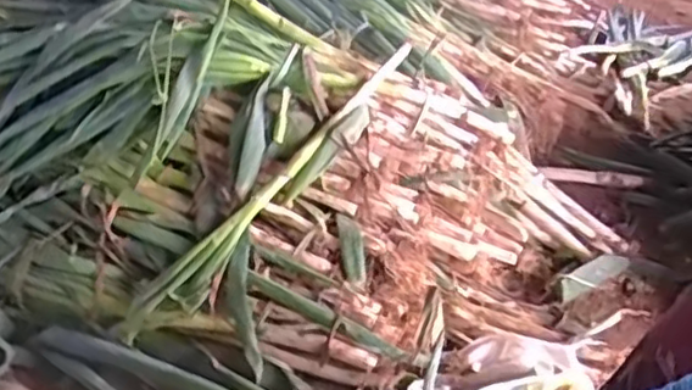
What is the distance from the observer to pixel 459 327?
1214mm

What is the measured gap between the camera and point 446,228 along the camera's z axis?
1.272 meters

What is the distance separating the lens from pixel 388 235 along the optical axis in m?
1.232

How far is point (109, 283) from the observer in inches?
46.70

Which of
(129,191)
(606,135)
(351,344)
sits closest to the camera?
(351,344)

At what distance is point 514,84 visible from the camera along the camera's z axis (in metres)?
1.672

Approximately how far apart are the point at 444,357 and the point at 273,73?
567 millimetres

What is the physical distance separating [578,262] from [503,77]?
48.8 cm

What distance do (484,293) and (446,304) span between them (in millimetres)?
118

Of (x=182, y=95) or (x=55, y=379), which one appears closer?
(x=55, y=379)

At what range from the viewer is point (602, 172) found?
1678 millimetres

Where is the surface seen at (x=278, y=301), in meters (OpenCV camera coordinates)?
(-0.104, 0.164, 1.140)

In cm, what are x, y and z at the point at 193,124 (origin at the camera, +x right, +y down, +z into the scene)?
(-26.5, -12.1, 128.6)

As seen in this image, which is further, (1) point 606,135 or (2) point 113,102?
(1) point 606,135

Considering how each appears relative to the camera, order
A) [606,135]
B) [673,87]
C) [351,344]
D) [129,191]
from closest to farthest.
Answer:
1. [351,344]
2. [129,191]
3. [606,135]
4. [673,87]

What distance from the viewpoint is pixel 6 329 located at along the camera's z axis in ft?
3.961

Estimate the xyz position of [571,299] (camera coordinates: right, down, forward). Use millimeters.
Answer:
(394, 182, 1294)

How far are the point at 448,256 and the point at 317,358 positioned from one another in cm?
31.4

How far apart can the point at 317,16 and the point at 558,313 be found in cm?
79.7

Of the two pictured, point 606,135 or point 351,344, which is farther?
point 606,135

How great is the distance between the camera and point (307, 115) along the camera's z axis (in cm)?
130.7

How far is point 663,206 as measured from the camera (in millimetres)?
1565

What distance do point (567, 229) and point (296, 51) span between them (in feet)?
2.035
